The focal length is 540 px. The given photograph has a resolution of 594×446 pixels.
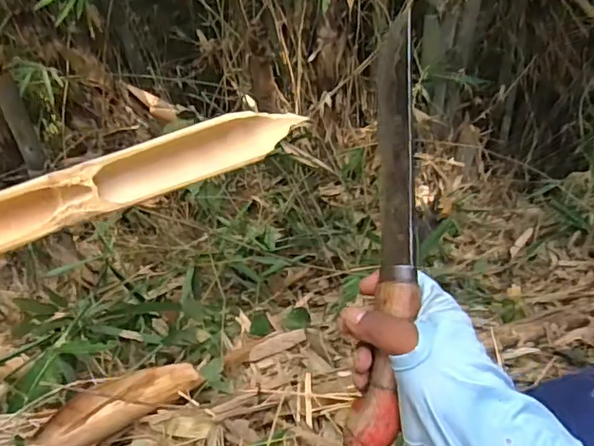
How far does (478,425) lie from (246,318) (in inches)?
38.75

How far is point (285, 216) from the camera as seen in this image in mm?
1782

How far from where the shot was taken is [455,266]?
2130mm

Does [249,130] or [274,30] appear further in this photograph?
[274,30]

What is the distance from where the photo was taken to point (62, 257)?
1939mm

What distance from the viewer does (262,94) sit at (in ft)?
6.504

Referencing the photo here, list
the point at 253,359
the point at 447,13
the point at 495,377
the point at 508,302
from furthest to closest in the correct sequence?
the point at 447,13, the point at 508,302, the point at 253,359, the point at 495,377

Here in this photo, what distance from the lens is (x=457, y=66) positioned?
2597 mm

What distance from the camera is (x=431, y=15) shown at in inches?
86.71

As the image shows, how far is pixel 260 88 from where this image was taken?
197.1cm

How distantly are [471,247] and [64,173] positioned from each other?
2.095m

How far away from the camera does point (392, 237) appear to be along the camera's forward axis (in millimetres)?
427

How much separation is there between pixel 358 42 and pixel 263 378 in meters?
1.630

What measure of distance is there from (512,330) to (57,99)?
1.718 m

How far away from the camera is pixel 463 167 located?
239.9 centimetres

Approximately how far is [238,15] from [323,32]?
0.379 m

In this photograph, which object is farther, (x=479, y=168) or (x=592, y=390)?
(x=479, y=168)

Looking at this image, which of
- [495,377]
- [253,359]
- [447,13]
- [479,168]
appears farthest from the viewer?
[479,168]

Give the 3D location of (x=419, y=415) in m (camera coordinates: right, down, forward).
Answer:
(0.078, 0.122, 0.356)

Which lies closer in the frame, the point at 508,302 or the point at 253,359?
the point at 253,359

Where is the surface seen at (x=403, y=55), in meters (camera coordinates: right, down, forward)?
(0.089, -0.140, 0.447)

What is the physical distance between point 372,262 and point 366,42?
100.1 centimetres

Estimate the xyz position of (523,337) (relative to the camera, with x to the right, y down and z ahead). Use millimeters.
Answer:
(435, 218, 1074)
